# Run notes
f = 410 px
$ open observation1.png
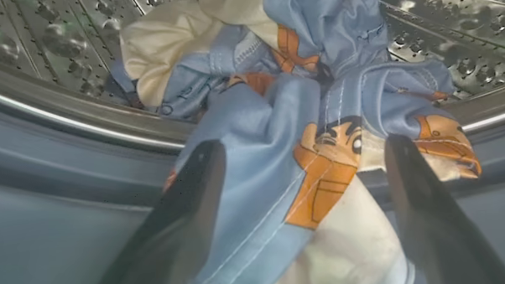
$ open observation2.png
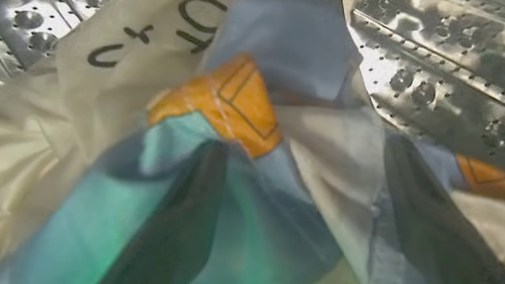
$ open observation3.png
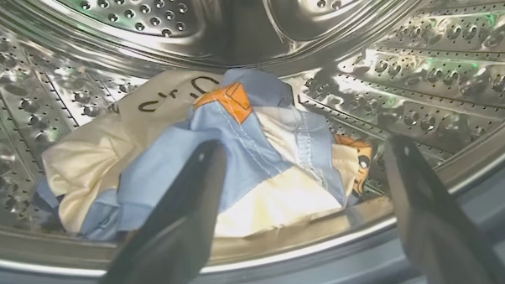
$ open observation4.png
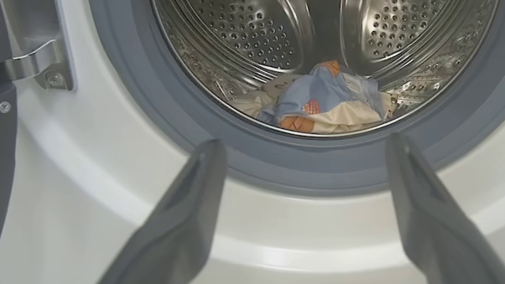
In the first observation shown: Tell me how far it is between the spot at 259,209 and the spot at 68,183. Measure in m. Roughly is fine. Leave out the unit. 0.08
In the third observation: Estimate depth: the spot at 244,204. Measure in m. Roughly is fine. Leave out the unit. 0.23
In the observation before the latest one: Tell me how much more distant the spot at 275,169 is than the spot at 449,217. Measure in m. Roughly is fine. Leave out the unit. 0.16
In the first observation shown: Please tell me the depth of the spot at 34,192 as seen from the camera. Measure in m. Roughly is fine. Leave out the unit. 0.17
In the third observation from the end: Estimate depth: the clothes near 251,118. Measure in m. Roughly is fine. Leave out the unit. 0.11
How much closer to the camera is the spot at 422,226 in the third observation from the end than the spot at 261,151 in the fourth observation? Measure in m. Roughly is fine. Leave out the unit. 0.30
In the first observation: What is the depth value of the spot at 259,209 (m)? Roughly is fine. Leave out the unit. 0.15
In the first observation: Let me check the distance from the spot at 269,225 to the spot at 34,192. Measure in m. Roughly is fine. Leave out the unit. 0.09
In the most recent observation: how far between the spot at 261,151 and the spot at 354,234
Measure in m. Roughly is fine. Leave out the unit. 0.12
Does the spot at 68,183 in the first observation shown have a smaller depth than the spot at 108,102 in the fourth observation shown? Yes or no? Yes
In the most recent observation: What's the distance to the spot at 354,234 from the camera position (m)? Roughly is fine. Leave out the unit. 0.39
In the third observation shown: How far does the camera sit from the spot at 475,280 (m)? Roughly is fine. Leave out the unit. 0.06
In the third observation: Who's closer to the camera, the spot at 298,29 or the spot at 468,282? spot at 468,282
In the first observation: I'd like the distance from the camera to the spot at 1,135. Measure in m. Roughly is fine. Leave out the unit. 0.17
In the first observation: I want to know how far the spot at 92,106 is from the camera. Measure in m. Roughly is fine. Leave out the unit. 0.20
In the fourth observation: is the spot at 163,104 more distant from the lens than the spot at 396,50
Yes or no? No
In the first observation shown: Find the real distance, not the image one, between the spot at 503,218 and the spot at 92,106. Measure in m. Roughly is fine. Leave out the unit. 0.19
